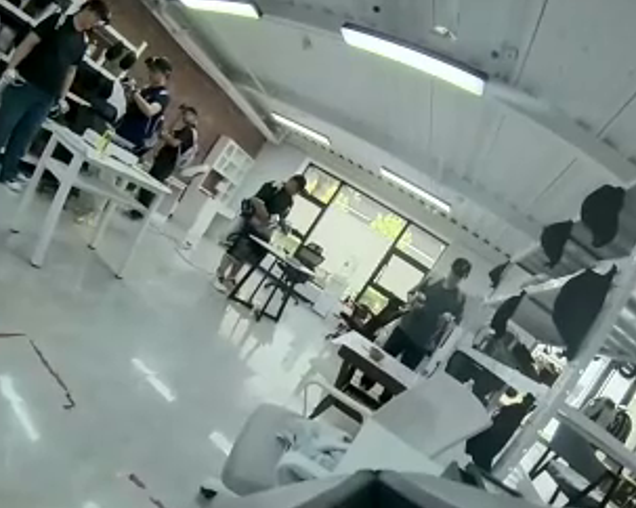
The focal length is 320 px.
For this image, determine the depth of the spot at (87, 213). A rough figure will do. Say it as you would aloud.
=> Three hundred twelve centimetres
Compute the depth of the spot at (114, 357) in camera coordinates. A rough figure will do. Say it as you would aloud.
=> One hundred forty-seven centimetres
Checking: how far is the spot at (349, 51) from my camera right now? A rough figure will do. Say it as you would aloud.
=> Three hundred seven centimetres
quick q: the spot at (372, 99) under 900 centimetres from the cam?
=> Yes
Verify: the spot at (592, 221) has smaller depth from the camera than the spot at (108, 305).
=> Yes
